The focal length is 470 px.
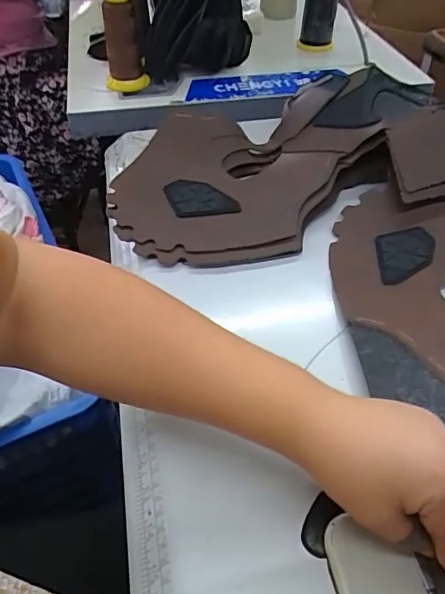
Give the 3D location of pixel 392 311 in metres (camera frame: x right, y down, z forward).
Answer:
(0.150, 0.012, 0.411)

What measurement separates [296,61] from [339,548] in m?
0.716

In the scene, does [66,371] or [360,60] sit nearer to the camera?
[66,371]

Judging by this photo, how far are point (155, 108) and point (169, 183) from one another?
0.611 ft

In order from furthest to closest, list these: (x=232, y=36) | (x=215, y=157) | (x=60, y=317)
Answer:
(x=232, y=36) > (x=215, y=157) > (x=60, y=317)

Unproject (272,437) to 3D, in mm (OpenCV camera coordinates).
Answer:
(30, 84, 280)

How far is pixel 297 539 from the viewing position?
30.0cm

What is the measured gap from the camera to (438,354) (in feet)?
1.251

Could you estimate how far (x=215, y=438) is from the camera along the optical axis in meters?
0.347

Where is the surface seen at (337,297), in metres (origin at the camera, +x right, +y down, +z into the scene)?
(0.107, 0.000, 0.435)

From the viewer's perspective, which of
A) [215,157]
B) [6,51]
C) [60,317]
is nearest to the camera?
[60,317]

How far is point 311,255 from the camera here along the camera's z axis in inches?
18.46

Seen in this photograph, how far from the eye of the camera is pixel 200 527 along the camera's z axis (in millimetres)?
309

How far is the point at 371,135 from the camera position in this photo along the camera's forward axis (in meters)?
0.519

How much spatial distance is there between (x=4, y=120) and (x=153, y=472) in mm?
889

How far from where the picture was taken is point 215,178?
0.517m

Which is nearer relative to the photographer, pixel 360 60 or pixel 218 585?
pixel 218 585

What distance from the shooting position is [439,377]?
0.370m

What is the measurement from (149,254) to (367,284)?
0.211m

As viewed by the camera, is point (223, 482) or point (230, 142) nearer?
point (223, 482)

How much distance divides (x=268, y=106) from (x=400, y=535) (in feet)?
1.830

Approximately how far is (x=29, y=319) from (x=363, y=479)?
0.694 feet

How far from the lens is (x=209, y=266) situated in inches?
18.14
